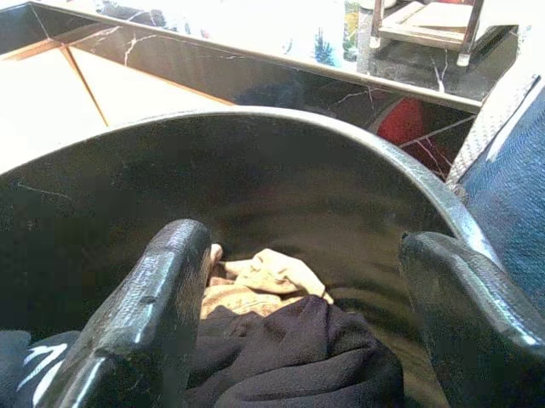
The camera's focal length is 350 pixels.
Quick one: depth of pixel x=521, y=51? A rough figure will do.
Around 23 cm.

How far away does pixel x=339, y=86 sit from the point where this was shot? A rough figure will do.
Around 42 cm.

Using depth, how far is pixel x=162, y=263 from pixel x=83, y=160? A rough figure will do.
Around 22 cm.

Compute the depth of pixel x=462, y=33 in camera coordinates. A rough figure will do.
Around 37 cm.

Of pixel x=269, y=267 and pixel x=162, y=263, which lies nearer to the camera?
Pixel x=162, y=263.

Along the viewing direction, how far away is pixel x=83, y=160? A rough figure will do.
Around 25 cm.

distance camera pixel x=437, y=17
A rough figure will do.
Around 40 cm.

